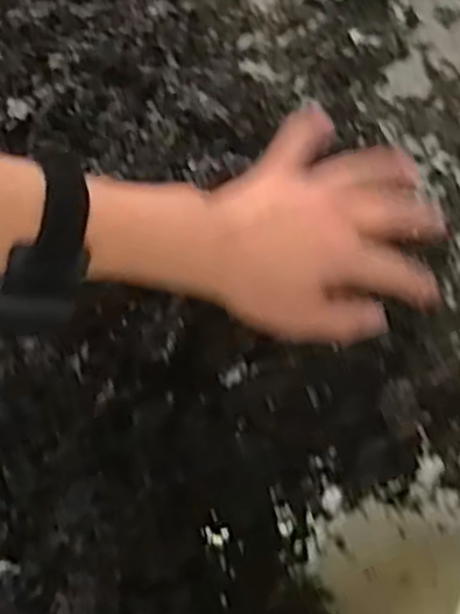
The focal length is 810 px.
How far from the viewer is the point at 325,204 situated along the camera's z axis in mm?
437

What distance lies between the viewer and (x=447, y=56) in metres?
0.57

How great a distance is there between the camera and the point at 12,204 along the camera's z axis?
336 millimetres

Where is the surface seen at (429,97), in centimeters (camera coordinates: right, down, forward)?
(14.2, -15.0, 56.5)

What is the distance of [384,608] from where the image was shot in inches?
20.47

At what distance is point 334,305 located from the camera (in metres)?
0.44

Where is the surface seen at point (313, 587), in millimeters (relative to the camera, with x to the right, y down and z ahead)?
(50, 166, 521)

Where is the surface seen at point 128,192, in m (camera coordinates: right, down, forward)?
(-0.048, -0.054, 0.376)

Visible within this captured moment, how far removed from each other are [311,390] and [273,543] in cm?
10.0

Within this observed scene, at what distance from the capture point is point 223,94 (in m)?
0.53

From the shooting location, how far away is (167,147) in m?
0.51

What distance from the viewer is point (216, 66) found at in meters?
0.56

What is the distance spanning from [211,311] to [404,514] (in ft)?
0.59

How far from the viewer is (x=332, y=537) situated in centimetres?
52.4

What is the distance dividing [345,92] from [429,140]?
6.8 cm

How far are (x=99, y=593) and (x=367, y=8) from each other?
420 millimetres

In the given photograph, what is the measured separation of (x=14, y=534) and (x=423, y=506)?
0.805 ft

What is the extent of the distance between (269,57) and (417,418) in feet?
0.87
